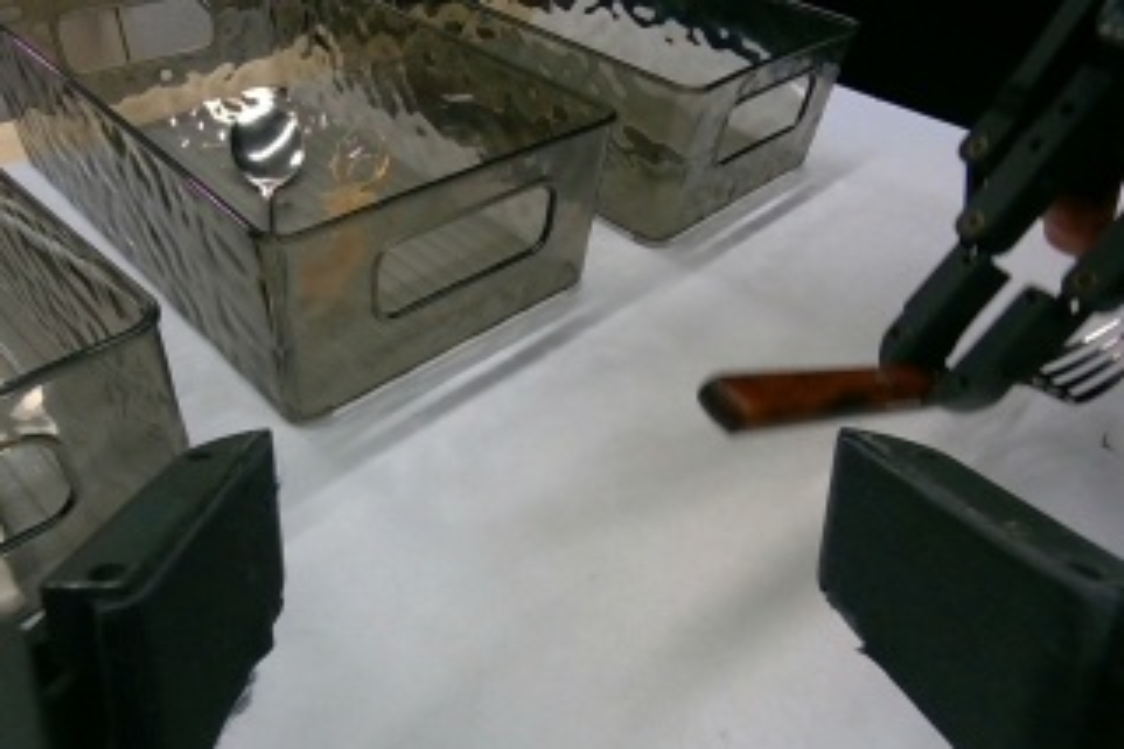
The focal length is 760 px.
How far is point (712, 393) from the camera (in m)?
0.193
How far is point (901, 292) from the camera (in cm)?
35.4
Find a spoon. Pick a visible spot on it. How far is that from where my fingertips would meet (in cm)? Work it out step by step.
Where the fingertips would meet: pixel (557, 471), depth ≈ 11.4 cm
Spoon: pixel (264, 120), depth ≈ 37.0 cm
Ahead = object depth − fingertip depth = 37.0 − 11.4 = 25.6 cm
Right of the fingertips ≈ -12.1 cm
Down from the fingertips ≈ -15.4 cm
Distance = √(ahead² + right² + down²) = √(25.6² + (-12.1)² + (-15.4)²) = 32.2 cm
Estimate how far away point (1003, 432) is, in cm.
29.0
